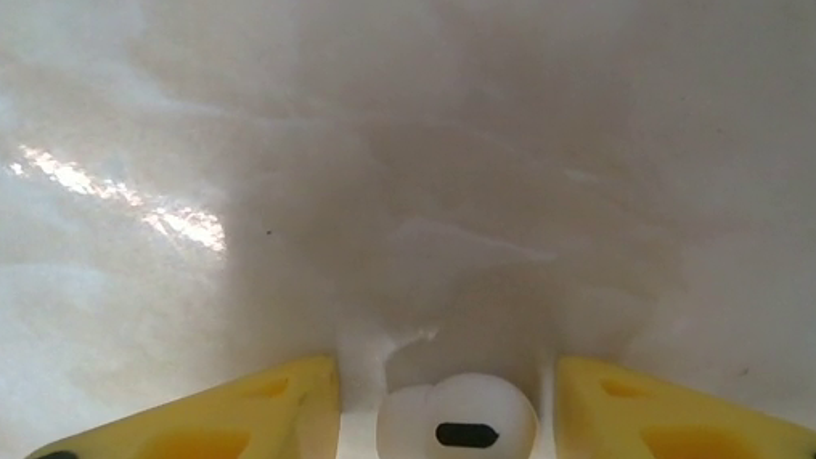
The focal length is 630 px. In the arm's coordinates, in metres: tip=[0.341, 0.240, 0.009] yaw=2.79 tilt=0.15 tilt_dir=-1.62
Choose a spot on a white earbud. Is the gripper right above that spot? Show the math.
White earbud: pixel (465, 430)
Going straight down, the gripper lands at: (446, 386)
Error right in the image ~ 0.003 m
Error up in the image ~ 0.000 m
Image right, in the arm's axes = (cos(yaw), sin(yaw)) = (cos(2.79), sin(2.79)) = (-0.939, 0.344)
Image up, in the arm's axes = (-sin(yaw), cos(yaw)) = (-0.344, -0.939)
Move = error right * image right + error up * image up = 0.003 * (-0.939, 0.344) + 0.000 * (-0.344, -0.939) = (-0.003, 0.001) m
New position = tip + move = (0.341, 0.240) + (-0.003, 0.001) = (0.338, 0.241) m
Length of the move = sqrt((-0.003)**2 + 0.001**2) = 0.003 m
Lined up (within 0.02 m)? 0.003 < 0.02, so yes
